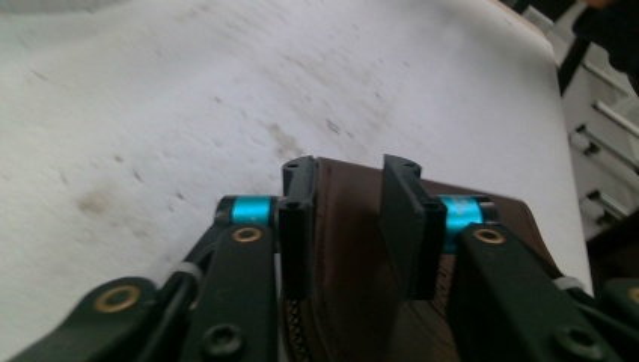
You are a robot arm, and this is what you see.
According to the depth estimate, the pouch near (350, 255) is 10.8 centimetres from the camera.
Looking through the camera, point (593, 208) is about 154.5 centimetres away.
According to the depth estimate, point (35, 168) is 10.4 centimetres from the camera.
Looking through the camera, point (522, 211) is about 17.5 centimetres away.
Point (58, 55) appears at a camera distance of 13.0 centimetres.
